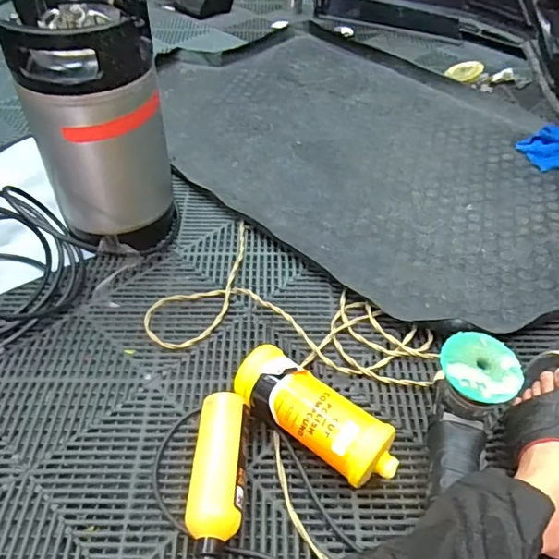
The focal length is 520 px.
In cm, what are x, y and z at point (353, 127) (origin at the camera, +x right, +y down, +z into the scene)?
(17.9, -36.7, 127.1)

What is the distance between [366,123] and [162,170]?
0.579m

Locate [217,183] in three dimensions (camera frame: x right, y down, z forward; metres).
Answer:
(-0.130, -0.201, 1.087)

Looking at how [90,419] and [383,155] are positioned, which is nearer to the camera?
[90,419]

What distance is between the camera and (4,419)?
71.3 cm

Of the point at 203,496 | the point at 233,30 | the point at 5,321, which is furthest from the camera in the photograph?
the point at 233,30

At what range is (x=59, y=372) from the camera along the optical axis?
2.541 ft

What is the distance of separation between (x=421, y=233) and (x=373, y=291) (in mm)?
212

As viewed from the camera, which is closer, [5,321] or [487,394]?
[487,394]

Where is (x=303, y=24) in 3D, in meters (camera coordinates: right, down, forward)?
(0.074, -0.788, 1.630)

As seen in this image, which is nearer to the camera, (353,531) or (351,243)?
(353,531)

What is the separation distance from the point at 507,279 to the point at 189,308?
1.825ft

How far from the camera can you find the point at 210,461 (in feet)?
2.035

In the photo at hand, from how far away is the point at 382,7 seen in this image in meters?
1.650

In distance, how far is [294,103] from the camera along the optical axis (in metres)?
1.346

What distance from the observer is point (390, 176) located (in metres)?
1.138

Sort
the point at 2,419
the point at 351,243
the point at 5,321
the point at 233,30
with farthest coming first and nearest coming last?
the point at 233,30 → the point at 351,243 → the point at 5,321 → the point at 2,419

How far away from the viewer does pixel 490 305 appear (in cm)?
85.4

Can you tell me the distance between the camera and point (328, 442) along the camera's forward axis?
24.39 inches

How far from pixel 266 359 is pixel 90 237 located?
488 mm

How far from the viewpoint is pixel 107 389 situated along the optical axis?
2.462ft

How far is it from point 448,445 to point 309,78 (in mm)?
1123

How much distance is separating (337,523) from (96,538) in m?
0.288
